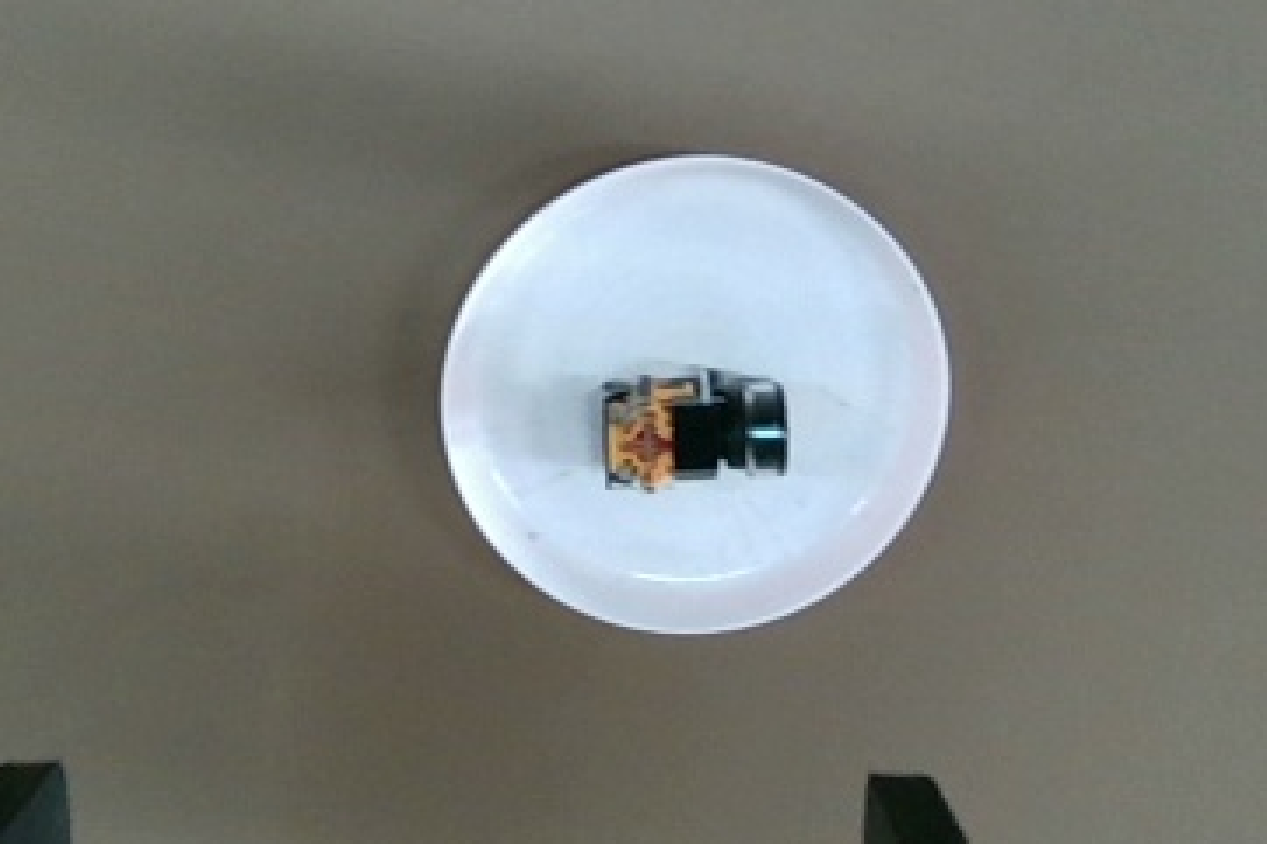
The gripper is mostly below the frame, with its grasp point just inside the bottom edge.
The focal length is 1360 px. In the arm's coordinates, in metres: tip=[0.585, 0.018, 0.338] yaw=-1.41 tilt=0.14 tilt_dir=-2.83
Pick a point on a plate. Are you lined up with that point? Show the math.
Plate: pixel (701, 562)
Spot straight below the gripper: (508, 251)
Error right in the picture ≈ 0.072 m
Error up in the picture ≈ -0.127 m
Picture right, in the arm's axes = (cos(yaw), sin(yaw)) = (cos(-1.41), sin(-1.41)) = (0.160, -0.987)
Picture up, in the arm's axes = (-sin(yaw), cos(yaw)) = (0.987, 0.160)
Move = error right * picture right + error up * picture up = 0.072 * (0.160, -0.987) + (-0.127) * (0.987, 0.160) = (-0.114, -0.091) m
Goal = tip + move = (0.585, 0.018) + (-0.114, -0.091) = (0.471, -0.073) m
Distance to move = sqrt((-0.114)^2 + (-0.091)^2) = 0.146 m
Lined up (within 0.02 m)? 0.146 >= 0.02, so no
